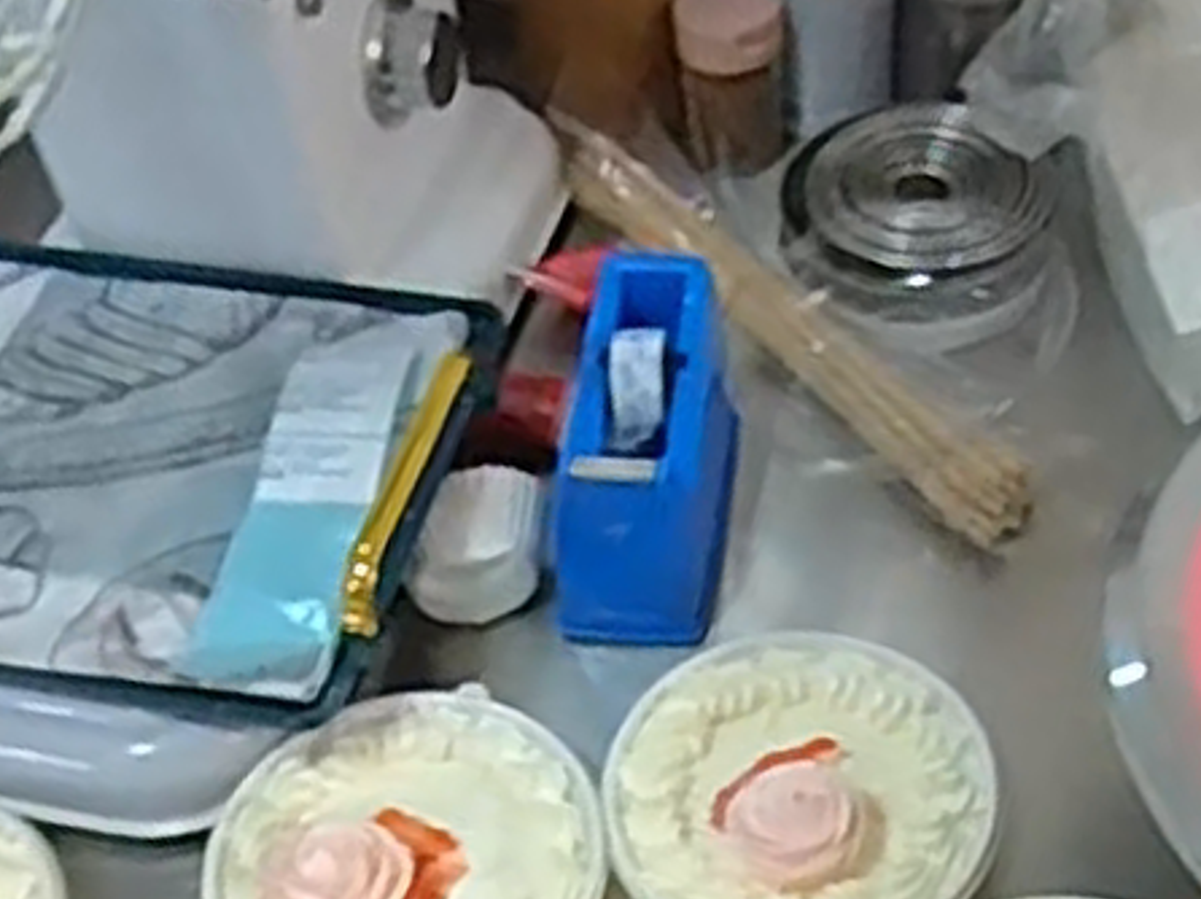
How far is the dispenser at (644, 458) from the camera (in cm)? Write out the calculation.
Edges: (670, 254), (625, 648)
Real size ≈ 15.6 cm
Size in pixels = √((670 − 625)² + (648 − 254)²) = 397 px
Focal length ≈ 1800 px
Depth = focal length × real size ÷ size in pixels = 1800 × 15.6 ÷ 397 = 70.7 cm
